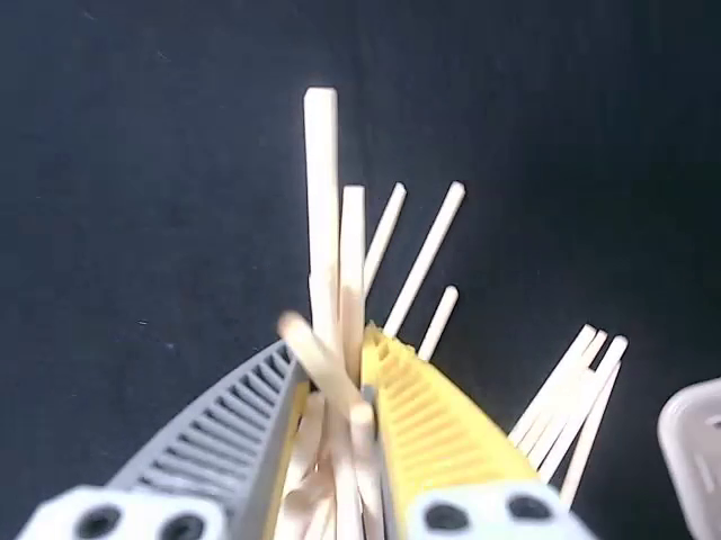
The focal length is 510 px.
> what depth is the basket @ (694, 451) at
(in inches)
roughly 7.9 in
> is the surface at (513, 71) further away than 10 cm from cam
yes
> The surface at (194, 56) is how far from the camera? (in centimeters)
roughly 25.7 cm
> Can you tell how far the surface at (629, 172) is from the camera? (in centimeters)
roughly 21.6 cm
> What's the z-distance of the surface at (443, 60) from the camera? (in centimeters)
roughly 23.4 cm
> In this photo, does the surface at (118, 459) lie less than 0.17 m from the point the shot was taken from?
no
